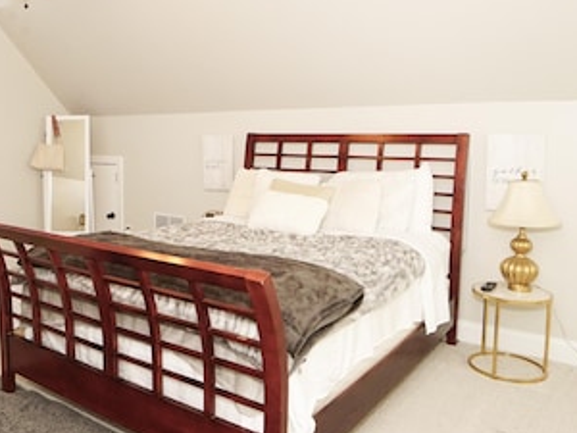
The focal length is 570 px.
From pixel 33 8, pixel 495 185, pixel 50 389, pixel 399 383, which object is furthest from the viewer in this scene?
pixel 33 8

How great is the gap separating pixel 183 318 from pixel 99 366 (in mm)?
624

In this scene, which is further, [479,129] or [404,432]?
[479,129]

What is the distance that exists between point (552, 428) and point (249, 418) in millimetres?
1592

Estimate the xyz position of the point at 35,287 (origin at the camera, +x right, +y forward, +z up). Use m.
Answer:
(-1.20, 2.57, -0.34)

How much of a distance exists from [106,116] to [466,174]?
140 inches

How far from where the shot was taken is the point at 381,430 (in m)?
2.77

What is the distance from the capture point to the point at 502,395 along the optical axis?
3197 mm

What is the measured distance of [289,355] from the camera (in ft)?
6.44

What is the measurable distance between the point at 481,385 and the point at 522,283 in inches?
23.9

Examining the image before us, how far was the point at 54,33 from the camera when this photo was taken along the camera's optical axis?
4675mm

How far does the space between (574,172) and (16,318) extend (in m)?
3.17

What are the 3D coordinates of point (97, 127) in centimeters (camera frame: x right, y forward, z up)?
(-202, 571, 93)

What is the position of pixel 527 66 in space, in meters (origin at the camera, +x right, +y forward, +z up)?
(1.32, 3.38, 0.85)

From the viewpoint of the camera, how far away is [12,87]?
5147 mm

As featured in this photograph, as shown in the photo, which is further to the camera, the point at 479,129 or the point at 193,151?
the point at 193,151

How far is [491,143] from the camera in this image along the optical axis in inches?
146

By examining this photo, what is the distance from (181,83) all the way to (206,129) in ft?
1.56

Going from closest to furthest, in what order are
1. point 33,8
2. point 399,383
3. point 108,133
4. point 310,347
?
point 310,347
point 399,383
point 33,8
point 108,133

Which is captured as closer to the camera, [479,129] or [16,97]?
[479,129]

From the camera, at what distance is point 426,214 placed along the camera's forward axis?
371cm

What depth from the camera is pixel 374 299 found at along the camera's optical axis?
8.45 feet

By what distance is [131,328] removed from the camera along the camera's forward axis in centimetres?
232
